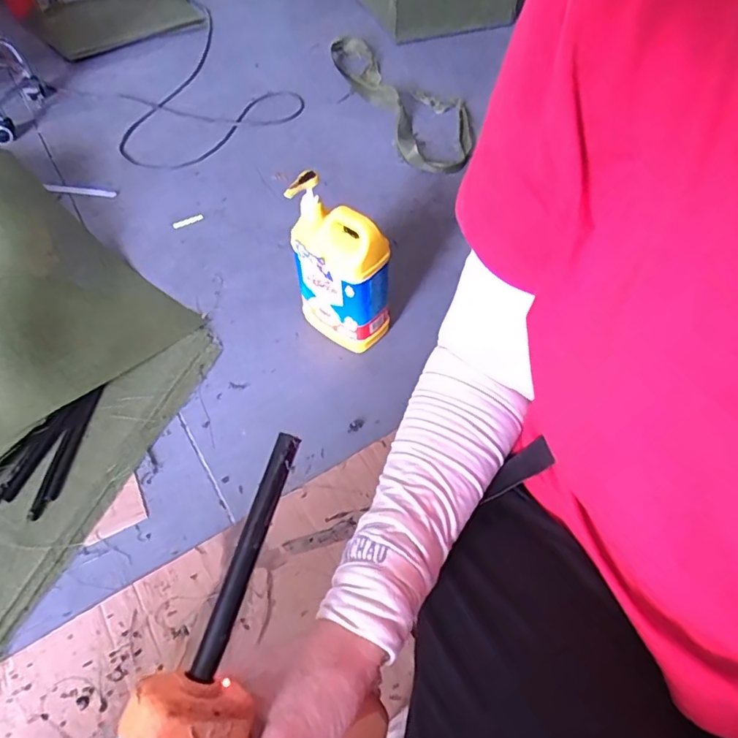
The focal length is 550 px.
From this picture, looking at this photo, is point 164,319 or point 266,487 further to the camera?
point 164,319

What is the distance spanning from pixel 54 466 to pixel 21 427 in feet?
0.25

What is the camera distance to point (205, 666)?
9.15 inches

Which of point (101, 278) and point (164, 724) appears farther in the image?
point (101, 278)

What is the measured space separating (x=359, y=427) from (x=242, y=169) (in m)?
0.75

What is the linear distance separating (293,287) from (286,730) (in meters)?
0.86

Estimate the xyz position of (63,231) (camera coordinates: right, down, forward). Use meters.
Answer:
(-0.609, -0.275, 1.093)

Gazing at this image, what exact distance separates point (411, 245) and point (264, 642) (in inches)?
29.84

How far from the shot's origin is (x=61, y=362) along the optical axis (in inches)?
34.27

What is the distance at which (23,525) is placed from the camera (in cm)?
74.6

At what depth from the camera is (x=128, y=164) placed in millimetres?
1296

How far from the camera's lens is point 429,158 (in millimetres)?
1280

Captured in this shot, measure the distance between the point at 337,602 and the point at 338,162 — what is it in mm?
1114

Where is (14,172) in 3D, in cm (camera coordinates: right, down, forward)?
(-74.3, -41.1, 114.8)

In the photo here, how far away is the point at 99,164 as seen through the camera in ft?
4.22

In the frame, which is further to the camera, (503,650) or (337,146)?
(337,146)

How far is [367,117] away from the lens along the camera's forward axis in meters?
1.36

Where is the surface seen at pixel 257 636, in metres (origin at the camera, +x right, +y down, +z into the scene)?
(-0.137, 0.328, 0.673)

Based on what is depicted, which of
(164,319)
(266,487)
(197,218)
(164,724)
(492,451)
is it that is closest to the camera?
(164,724)

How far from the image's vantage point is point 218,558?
28.45 inches

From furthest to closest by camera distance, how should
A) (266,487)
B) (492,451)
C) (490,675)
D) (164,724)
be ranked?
(492,451) > (490,675) > (266,487) > (164,724)

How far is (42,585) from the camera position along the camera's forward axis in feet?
2.33

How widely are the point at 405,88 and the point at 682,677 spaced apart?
1.47 metres
